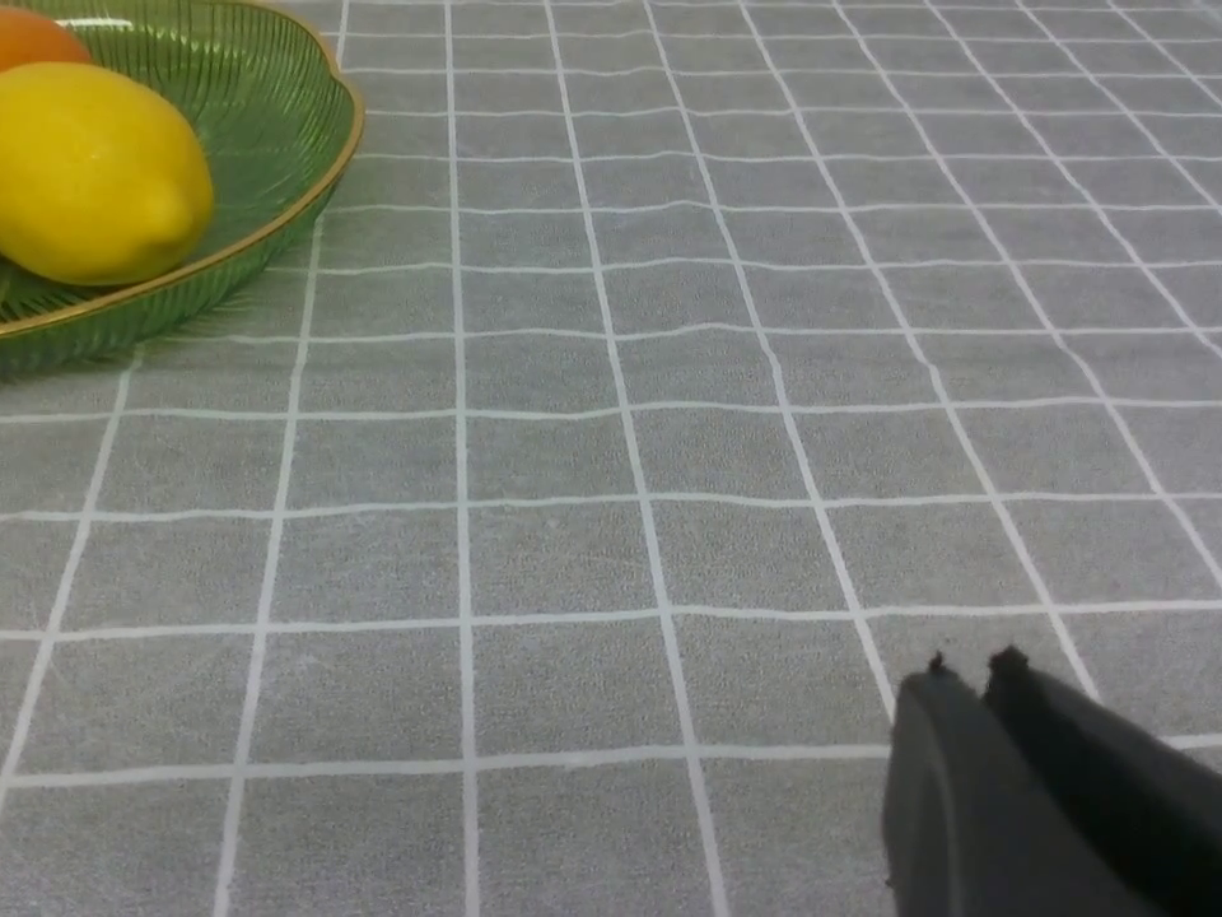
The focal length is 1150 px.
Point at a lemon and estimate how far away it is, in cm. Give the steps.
Pixel: (83, 192)
Endpoints: (80, 64), (80, 284)
Apparent size = 284 - 64 = 220 px
Real size ~ 6.5 cm
Distance from the camera = focal length * real size / apparent size = 1150 * 6.5 / 220 = 34.0 cm
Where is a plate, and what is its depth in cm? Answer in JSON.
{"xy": [241, 65], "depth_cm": 43.9}
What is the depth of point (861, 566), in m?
0.294
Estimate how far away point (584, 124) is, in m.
0.465
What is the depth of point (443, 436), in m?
0.326
